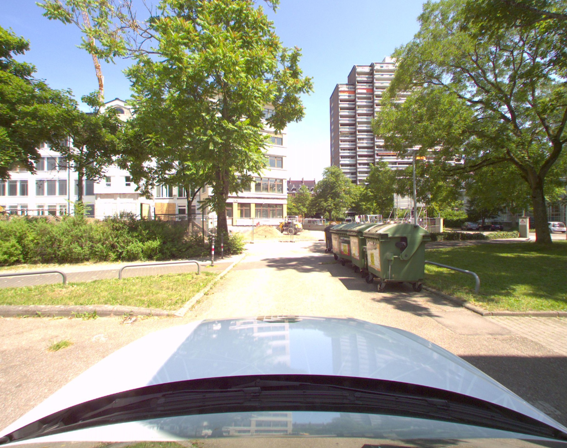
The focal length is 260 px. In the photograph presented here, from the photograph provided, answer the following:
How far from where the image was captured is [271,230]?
3145cm

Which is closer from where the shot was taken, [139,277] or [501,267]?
[139,277]

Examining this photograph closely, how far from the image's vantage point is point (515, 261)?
27.7 ft

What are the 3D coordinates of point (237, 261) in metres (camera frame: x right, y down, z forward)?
(-1.79, 1.43, 9.95)

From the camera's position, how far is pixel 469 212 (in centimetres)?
5043

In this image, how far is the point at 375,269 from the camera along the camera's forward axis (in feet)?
19.4

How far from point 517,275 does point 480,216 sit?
172 feet

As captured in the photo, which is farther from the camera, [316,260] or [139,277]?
[316,260]

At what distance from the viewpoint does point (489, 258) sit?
935 cm

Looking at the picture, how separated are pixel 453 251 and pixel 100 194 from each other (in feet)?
149

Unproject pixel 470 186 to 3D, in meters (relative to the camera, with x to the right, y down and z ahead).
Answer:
(12.33, -2.47, 17.64)

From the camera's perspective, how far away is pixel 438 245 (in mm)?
15007

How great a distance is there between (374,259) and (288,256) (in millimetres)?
6544

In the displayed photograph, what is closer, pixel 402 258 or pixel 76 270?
pixel 402 258

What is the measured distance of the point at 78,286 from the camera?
18.4 ft

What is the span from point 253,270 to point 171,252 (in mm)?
4353

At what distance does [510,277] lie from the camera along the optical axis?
6.33m

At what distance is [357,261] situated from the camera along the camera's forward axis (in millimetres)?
7273

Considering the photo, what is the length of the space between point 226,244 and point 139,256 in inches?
137

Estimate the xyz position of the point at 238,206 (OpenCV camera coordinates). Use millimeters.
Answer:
(-7116, -2753, 40062)

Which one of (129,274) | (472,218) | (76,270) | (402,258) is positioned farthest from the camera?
(472,218)

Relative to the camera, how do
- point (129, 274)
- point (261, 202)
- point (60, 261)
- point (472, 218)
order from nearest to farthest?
point (129, 274) < point (60, 261) < point (261, 202) < point (472, 218)

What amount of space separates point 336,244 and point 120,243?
837 centimetres
